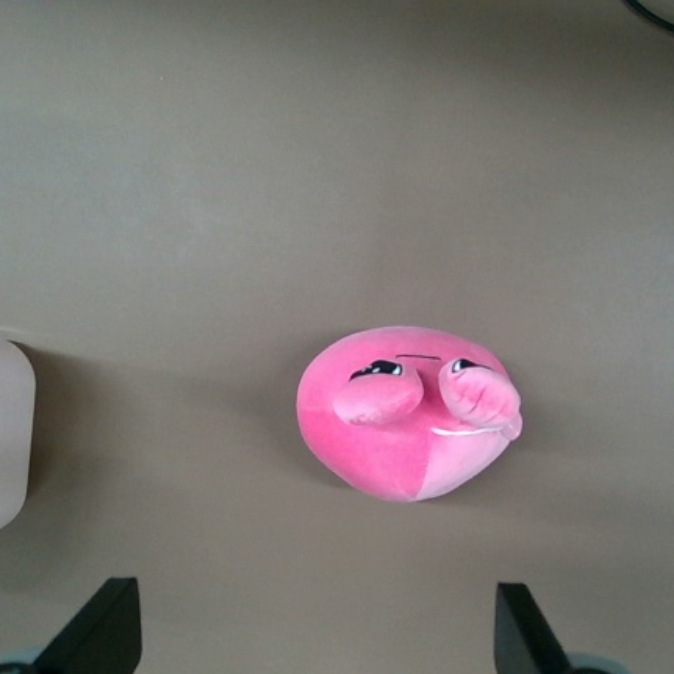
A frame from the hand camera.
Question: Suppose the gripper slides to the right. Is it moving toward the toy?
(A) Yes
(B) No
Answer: (A)

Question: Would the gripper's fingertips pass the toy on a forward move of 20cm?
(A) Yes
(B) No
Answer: (B)

